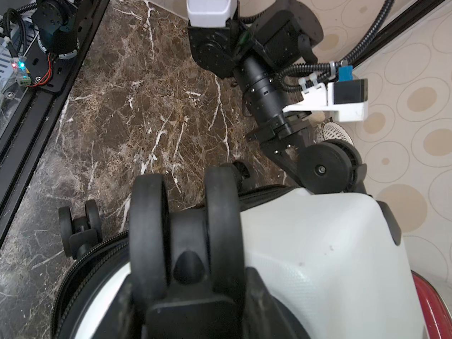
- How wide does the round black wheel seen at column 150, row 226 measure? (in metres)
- 0.012 m
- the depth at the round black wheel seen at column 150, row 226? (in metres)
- 0.074 m
